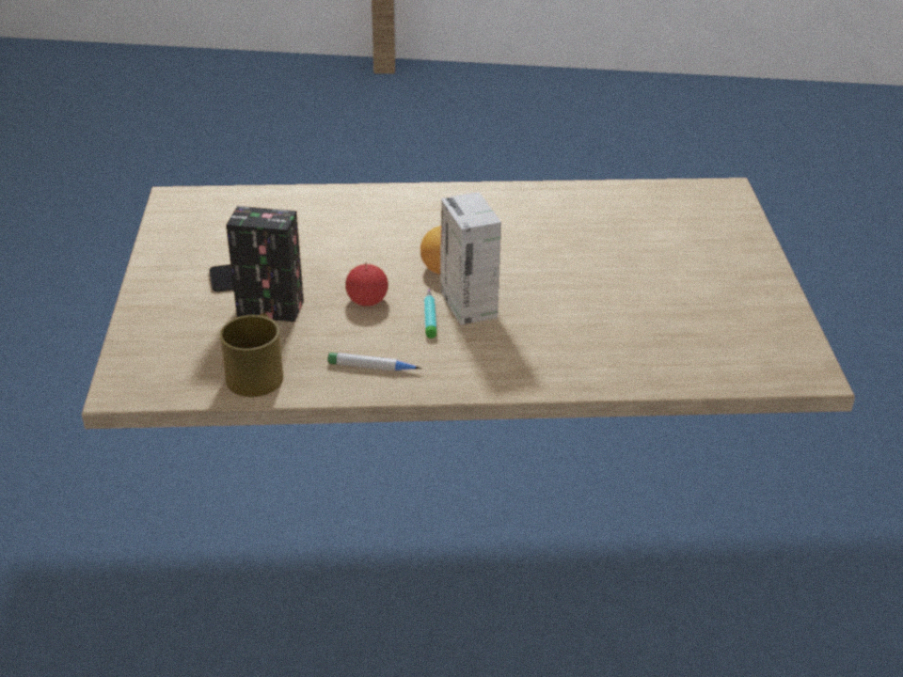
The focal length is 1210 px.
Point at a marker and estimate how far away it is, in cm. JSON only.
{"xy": [369, 362], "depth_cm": 172.9}
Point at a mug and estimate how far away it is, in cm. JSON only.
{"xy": [254, 363], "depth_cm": 165.2}
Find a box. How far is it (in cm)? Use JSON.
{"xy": [265, 262], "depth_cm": 177.2}
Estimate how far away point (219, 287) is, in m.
1.890
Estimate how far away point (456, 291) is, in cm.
181.1
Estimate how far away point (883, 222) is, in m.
3.569
